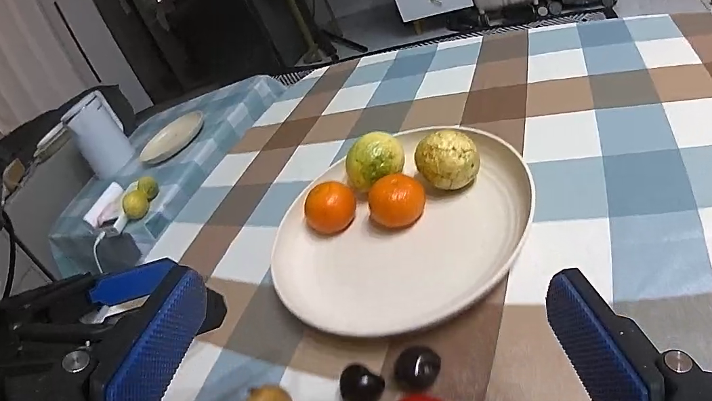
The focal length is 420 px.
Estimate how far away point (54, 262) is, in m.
1.019
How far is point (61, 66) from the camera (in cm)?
286.6
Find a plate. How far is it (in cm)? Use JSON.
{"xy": [366, 281], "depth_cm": 29.1}
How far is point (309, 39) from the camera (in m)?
2.681
